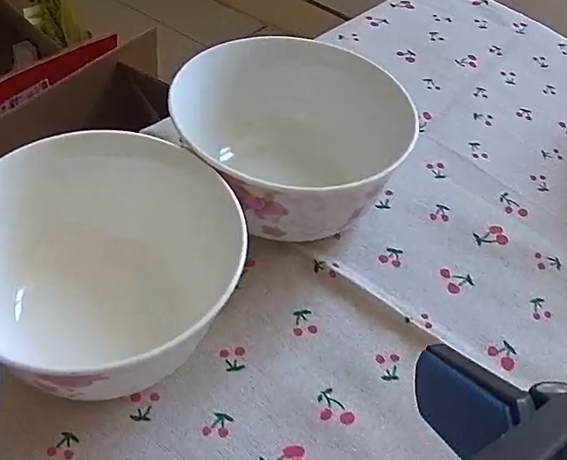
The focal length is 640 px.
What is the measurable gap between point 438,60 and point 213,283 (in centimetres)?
25.0

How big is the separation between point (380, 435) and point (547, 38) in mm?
336

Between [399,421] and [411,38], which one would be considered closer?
[399,421]

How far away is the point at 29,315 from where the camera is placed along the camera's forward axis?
0.248 metres

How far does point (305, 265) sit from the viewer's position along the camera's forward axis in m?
0.289

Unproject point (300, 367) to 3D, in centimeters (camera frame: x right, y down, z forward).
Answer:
(0.7, 5.5, 25.7)

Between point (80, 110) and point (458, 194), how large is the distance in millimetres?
534

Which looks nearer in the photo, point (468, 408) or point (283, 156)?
point (468, 408)

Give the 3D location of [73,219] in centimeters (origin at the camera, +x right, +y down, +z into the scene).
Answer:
(-8.6, -0.4, 25.8)

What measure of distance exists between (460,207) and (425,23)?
179mm

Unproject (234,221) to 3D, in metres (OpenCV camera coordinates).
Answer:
(-0.018, -0.003, 0.234)

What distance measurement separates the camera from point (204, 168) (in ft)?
0.815

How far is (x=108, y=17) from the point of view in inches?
57.53

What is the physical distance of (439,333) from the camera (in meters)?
0.270

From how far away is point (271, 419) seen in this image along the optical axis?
0.241 metres

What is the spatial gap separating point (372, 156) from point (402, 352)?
9.4 centimetres

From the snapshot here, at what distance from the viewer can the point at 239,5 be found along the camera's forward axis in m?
1.489

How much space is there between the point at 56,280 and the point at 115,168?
53 mm

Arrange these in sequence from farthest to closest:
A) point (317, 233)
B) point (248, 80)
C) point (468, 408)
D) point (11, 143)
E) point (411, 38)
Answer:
1. point (11, 143)
2. point (411, 38)
3. point (248, 80)
4. point (317, 233)
5. point (468, 408)

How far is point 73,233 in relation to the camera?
10.23 inches

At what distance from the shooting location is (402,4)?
1.493 ft

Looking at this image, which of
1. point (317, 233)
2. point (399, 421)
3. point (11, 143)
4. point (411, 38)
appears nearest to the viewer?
point (399, 421)

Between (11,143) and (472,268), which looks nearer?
(472,268)
